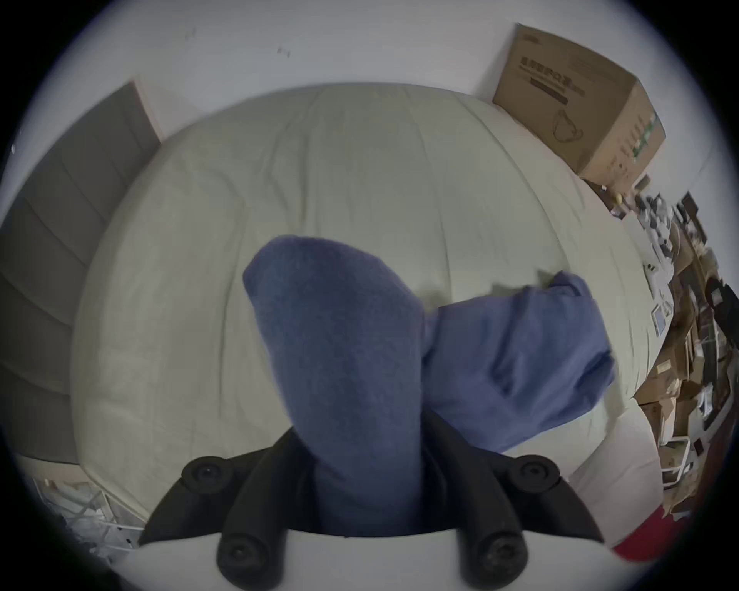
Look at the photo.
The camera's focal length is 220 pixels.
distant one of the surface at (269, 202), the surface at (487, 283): surface at (269, 202)
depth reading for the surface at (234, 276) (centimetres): 22.7
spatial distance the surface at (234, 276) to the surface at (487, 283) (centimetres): 29.1
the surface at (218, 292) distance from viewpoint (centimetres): 21.9
